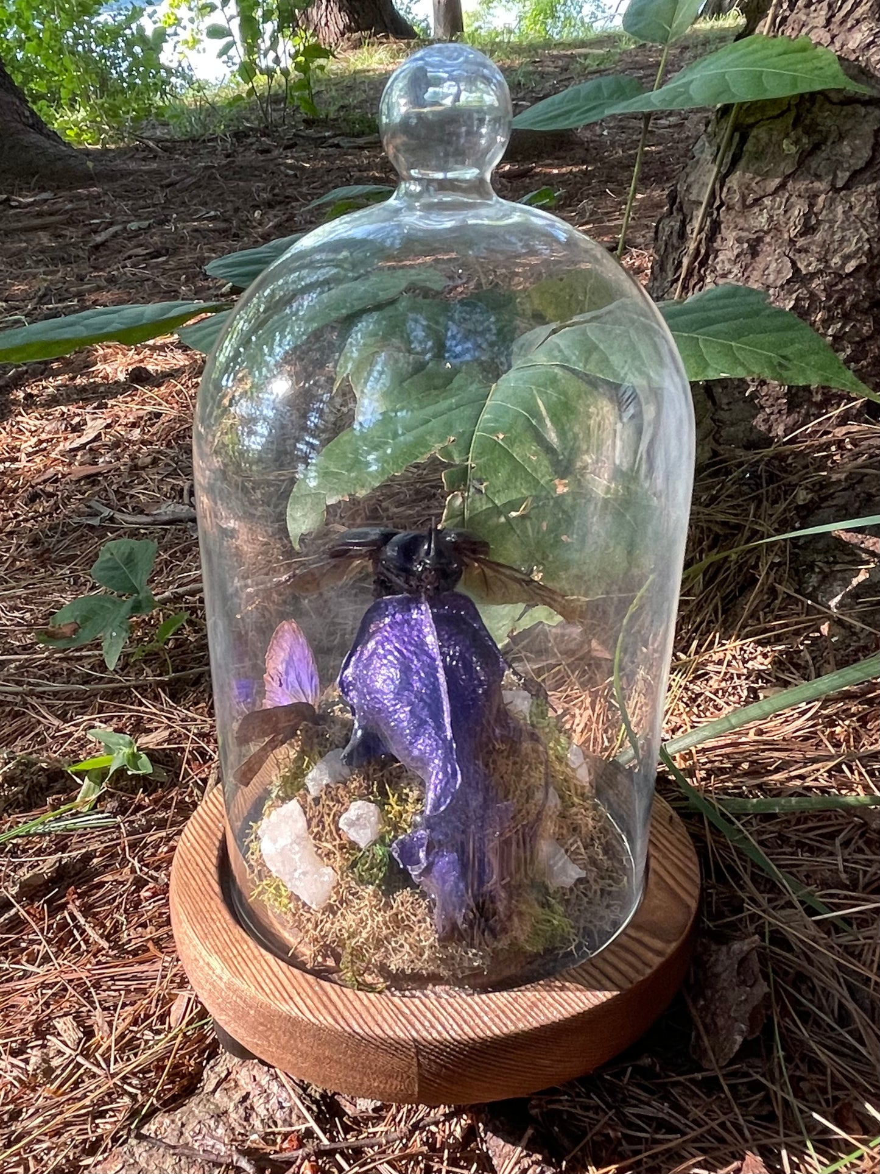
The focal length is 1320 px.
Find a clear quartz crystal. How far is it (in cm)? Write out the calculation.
Position in the image: (295, 855)
Endpoints: (272, 811), (320, 906)
Span in pixels = √((320 − 272)² + (906 − 811)²) = 106 px
True span ≈ 2.6 cm
Depth = focal length × true span / span in pixels = 1320 × 2.6 / 106 = 32.4 cm
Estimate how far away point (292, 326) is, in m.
0.325
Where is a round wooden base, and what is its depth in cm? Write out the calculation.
Position in the image: (443, 1018)
Endpoints: (193, 985), (672, 995)
Span in pixels = √((672 − 193)² + (995 − 985)²) = 479 px
True span ≈ 10.9 cm
Depth = focal length × true span / span in pixels = 1320 × 10.9 / 479 = 30.0 cm
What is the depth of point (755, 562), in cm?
44.9
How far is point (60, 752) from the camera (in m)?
0.439
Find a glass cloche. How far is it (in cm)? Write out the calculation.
Position in the image: (441, 566)
Endpoints: (434, 981), (455, 45)
Span in pixels = √((455 − 434)² + (981 − 45)²) = 936 px
True span ≈ 22.8 cm
Depth = focal length × true span / span in pixels = 1320 × 22.8 / 936 = 32.2 cm
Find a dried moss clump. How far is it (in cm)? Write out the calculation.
Position in the image: (401, 910)
Endpoints: (254, 882), (626, 861)
Span in pixels = √((626 − 254)² + (882 − 861)²) = 373 px
True span ≈ 9.0 cm
Depth = focal length × true span / span in pixels = 1320 × 9.0 / 373 = 31.8 cm
